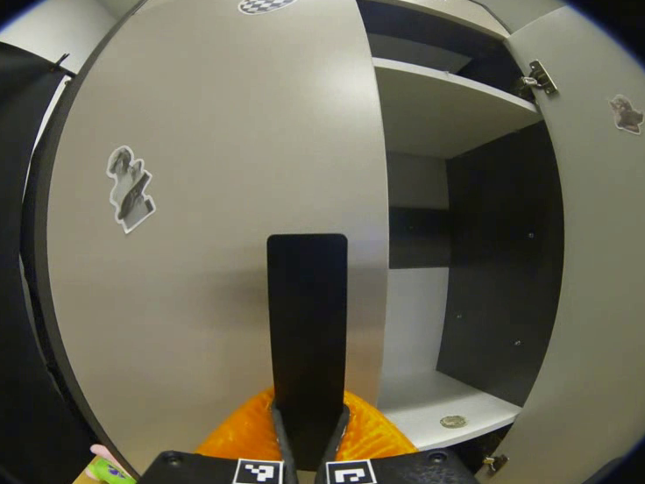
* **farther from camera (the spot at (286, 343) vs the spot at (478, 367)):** The spot at (478, 367)
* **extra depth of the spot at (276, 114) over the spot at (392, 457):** 4.3 in
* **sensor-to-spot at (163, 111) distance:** 6.0 in
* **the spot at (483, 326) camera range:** 14.0 in
